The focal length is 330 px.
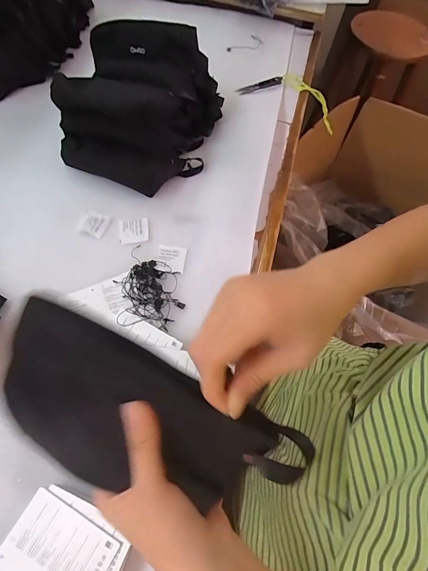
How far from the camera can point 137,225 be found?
0.474 metres

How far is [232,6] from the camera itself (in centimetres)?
73.9

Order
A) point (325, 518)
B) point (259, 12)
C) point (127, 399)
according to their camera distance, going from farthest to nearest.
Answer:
point (259, 12)
point (325, 518)
point (127, 399)

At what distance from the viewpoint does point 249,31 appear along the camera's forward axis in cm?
72.1

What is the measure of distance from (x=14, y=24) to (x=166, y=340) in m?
0.593

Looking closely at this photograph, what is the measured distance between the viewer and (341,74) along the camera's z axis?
113.2 centimetres

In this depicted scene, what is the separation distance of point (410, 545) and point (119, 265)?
39.5cm

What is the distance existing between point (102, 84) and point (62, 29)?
0.985 ft

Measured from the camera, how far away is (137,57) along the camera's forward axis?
507 mm

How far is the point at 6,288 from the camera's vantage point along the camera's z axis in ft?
1.395

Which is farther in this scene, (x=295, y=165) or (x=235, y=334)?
(x=295, y=165)

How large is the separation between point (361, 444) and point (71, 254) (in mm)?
407

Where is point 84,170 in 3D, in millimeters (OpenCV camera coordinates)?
(-202, -179, 512)

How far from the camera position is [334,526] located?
0.257 m

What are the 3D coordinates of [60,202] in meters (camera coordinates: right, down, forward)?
(-0.227, -0.123, 0.486)

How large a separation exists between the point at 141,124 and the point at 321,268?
14.37 inches

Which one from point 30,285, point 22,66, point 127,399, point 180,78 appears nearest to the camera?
point 127,399

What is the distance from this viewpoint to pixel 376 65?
1126 millimetres

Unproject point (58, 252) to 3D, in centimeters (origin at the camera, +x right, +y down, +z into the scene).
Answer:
(-21.7, -4.6, 45.6)

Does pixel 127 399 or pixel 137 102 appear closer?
pixel 127 399

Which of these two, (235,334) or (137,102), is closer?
(235,334)

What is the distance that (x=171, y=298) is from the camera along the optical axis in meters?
0.425

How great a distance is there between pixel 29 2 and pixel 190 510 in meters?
0.777
